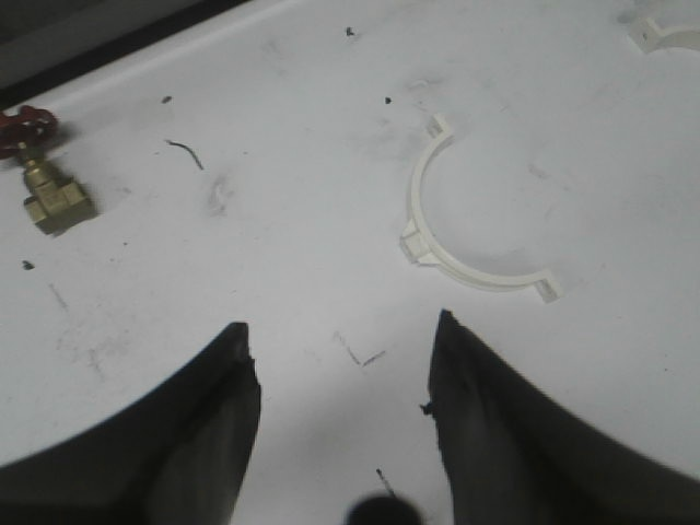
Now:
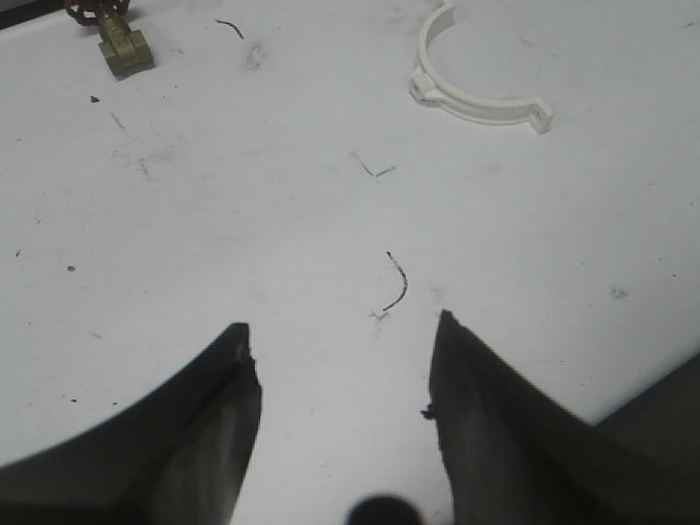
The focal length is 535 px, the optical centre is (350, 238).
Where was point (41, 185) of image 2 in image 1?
out of view
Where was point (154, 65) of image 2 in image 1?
[96, 212]
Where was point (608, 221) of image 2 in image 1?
[617, 423]
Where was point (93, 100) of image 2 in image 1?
[27, 266]
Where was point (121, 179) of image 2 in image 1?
[68, 383]
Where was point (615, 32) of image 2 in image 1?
[636, 153]
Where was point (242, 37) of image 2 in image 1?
[201, 167]
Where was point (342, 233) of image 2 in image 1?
[326, 448]
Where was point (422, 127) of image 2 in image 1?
[415, 295]
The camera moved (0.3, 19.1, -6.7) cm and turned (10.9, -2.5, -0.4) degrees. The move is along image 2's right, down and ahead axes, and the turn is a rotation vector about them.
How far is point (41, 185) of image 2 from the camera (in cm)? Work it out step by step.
Same point in image 1: out of view, so can't triangulate
Depth by eye ≈ 38.0 cm
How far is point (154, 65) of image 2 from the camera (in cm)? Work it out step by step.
Same point in image 1: (96, 212)
Lens distortion: small
Corrected for the turn = (96, 212) rotated by (-10.9, 2.5, 0.4) degrees = (122, 312)
Parallax in y = 312 - 65 = 247 px
Pixels from centre = 312 - 238 = 74 px
Depth = (focal length × move down - pixels from centre × move ahead) / parallax = (535 × 19.1 - 74 × (-6.7)) / 247 = (10218.5 - (-495.8)) / 247 = 10714.3 / 247 = 43.4 cm
